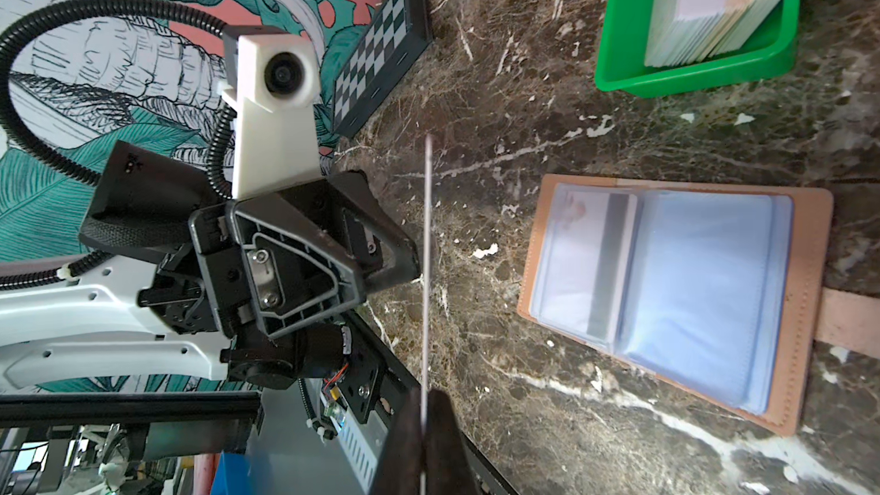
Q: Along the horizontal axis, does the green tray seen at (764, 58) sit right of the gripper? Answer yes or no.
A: yes
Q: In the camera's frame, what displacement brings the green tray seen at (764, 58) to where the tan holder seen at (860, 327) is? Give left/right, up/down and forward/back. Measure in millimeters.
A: 23 mm to the right, 109 mm down, 19 mm back
